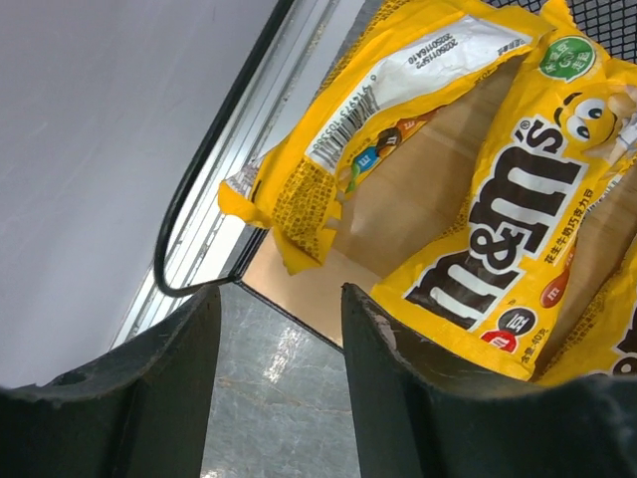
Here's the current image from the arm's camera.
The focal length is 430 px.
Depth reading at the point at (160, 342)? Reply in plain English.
The depth of the point at (160, 342) is 0.092 m.
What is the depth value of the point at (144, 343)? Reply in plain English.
Relative to the camera, the point at (144, 343) sits at a depth of 0.091 m.
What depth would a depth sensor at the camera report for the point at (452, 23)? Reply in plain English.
From the viewpoint of this photo, the point at (452, 23) is 0.144 m away.
